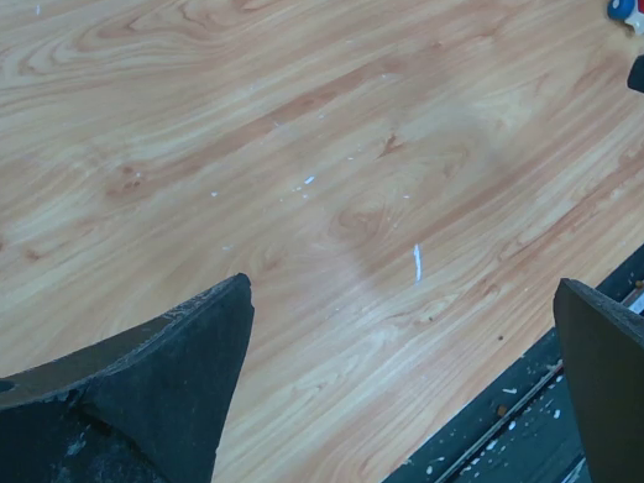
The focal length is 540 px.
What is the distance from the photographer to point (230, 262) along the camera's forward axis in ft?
1.281

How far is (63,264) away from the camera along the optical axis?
14.55 inches

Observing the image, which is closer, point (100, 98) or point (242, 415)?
point (242, 415)

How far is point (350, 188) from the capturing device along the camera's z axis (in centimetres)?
42.0

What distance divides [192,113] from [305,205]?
0.348ft

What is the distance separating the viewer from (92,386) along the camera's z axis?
3.22 inches

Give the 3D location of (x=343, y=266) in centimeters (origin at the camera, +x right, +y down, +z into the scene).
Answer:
(1.7, 1.8, 40.6)

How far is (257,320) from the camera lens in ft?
1.267

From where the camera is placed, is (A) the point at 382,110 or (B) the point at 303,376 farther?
(A) the point at 382,110

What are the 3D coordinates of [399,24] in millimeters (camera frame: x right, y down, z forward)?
(69, -192, 461)

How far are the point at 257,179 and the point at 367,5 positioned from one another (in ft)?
0.618

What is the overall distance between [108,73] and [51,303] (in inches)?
6.40

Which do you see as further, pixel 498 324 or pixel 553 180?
pixel 553 180

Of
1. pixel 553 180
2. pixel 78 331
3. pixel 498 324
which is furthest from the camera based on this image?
pixel 553 180

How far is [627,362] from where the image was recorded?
0.311ft

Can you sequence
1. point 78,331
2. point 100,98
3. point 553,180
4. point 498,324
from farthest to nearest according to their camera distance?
point 553,180
point 498,324
point 100,98
point 78,331

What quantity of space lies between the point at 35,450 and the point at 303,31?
0.420 meters

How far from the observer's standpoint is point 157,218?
0.387 meters

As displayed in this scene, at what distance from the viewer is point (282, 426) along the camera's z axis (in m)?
0.375

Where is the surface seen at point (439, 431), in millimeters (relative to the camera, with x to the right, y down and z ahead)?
(89, 143, 397)

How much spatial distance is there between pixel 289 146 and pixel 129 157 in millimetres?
111

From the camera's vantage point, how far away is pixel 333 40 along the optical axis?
0.444 meters

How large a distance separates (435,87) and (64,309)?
32.7 cm
